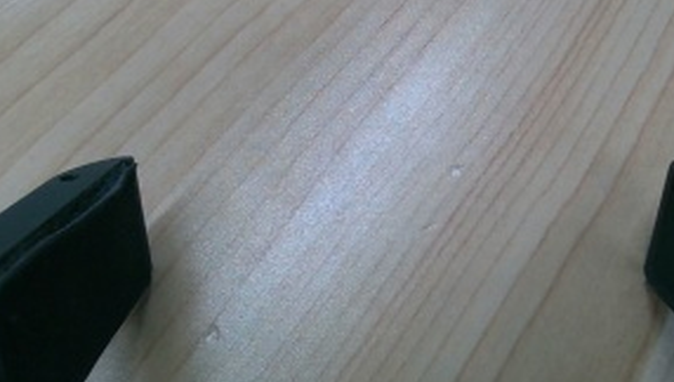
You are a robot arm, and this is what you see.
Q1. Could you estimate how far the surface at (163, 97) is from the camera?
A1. 11.2 centimetres

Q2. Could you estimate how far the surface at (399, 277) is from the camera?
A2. 9.6 centimetres

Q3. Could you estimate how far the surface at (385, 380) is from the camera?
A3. 8.9 centimetres

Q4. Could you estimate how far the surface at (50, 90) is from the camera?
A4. 11.4 centimetres

